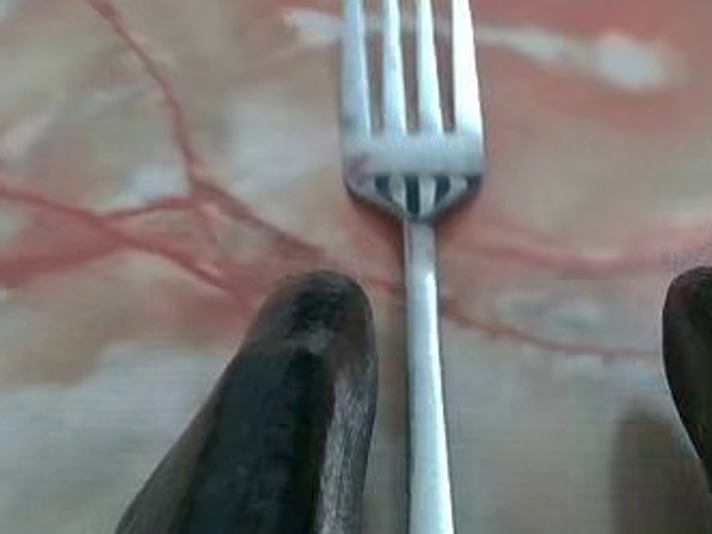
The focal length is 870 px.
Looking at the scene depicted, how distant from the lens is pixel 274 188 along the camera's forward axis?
5.69 inches

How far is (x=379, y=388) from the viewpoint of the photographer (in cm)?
12.1

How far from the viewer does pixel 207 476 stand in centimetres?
6.5

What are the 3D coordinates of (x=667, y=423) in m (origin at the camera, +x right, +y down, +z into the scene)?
(0.040, 0.020, 0.110)

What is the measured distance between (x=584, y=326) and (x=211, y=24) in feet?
0.330

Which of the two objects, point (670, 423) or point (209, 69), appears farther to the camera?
point (209, 69)

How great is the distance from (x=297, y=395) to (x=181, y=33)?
0.122 metres

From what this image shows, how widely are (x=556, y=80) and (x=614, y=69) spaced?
0.039 ft

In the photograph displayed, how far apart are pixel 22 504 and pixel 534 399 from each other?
65 millimetres

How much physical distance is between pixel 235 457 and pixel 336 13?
0.127 m

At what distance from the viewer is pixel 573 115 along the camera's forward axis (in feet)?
0.498

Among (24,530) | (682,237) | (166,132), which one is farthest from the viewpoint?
(166,132)

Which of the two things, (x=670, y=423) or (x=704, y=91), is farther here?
(x=704, y=91)

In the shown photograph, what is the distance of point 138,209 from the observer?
0.144 metres

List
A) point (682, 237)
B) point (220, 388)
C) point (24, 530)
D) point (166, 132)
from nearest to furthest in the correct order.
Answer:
point (220, 388)
point (24, 530)
point (682, 237)
point (166, 132)

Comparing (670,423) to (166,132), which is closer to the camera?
(670,423)

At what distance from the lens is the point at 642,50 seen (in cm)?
16.3

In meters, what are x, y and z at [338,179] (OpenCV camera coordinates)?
(-0.003, -0.014, 0.144)

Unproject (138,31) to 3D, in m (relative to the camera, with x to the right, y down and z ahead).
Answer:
(-0.043, -0.047, 0.177)

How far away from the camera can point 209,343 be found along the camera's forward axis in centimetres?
12.5

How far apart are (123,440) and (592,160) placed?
0.280 feet

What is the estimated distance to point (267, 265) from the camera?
133 millimetres

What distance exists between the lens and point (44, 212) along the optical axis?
0.478 ft
